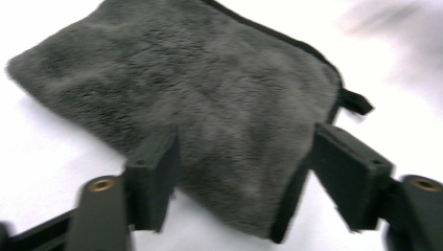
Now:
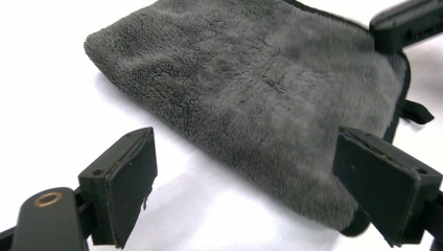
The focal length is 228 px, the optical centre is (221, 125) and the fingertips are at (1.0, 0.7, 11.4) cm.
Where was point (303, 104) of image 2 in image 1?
[237, 112]
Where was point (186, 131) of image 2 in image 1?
[117, 150]
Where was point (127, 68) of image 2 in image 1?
[54, 90]
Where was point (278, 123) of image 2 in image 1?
[209, 135]
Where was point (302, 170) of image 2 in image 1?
[227, 185]
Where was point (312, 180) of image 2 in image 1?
[238, 194]
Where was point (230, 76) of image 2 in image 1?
[163, 88]
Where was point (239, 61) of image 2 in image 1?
[174, 71]
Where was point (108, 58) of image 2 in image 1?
[33, 81]
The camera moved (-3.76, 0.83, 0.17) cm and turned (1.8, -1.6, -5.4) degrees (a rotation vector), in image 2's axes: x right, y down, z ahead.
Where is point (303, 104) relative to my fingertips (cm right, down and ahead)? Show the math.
Same point in image 1: (237, 112)
Lens distortion: small
Without the rotation = (237, 112) rotated by (-1.8, 1.6, 5.4) degrees = (244, 121)
Disparity in x = 244 − 303 = -59 px
Pixels from centre = 244 − 221 = 23 px
Depth = (focal length × move right − pixels from centre × move ahead) / disparity = (228 × (-3.76) − 23 × 0.17) / (-59) = (-857.28 − 3.91) / (-59) = -861.19 / (-59) = 14.6 cm
Right of the camera = (x − centre x) × depth / focal length = (303 − 221) × 14.6 / 228 = 5.3 cm
Down from the camera = (y − centre y) × depth / focal length = (104 − 125) × 14.6 / 228 = -1.3 cm
From the fingertips = (right, down, depth) − fingertips = (5.3, -1.3, 14.6) − (1.0, 0.7, 11.4) = (4.3, -2.0, 3.2) cm
Between the fingers? no
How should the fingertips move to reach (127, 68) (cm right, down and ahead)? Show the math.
Same point in image 1: (54, 90)
Lens distortion: small
Without the rotation = (54, 90) rotated by (-1.8, 1.6, 5.4) degrees = (68, 83)
Disparity in x = 68 − 127 = -59 px
Pixels from centre = 68 − 221 = -153 px
Depth = (focal length × move right − pixels from centre × move ahead) / disparity = (228 × (-3.76) − (-153) × 0.17) / (-59) = (-857.28 − (-26.01)) / (-59) = -831.27 / (-59) = 14.1 cm
Right of the camera = (x − centre x) × depth / focal length = (127 − 221) × 14.1 / 228 = -5.8 cm
Down from the camera = (y − centre y) × depth / focal length = (68 − 125) × 14.1 / 228 = -3.5 cm
From the fingertips = (right, down, depth) − fingertips = (-5.8, -3.5, 14.1) − (1.0, 0.7, 11.4) = (-6.8, -4.2, 2.7) cm
Between the fingers? no
